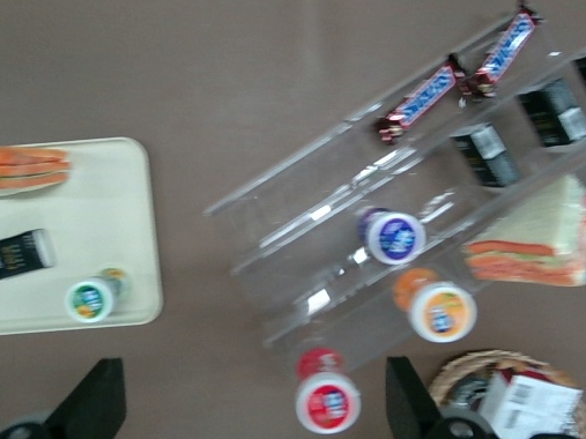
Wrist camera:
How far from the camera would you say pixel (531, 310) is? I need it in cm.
Approx. 65.7 centimetres.
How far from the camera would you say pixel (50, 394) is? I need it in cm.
Approx. 65.1 centimetres.
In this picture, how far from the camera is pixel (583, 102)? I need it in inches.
Approx. 22.3 inches.
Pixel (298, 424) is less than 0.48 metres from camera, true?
No.
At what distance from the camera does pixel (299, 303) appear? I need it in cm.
Approx. 64.7 centimetres.
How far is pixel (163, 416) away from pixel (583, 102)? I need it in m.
Approx. 0.722 metres.
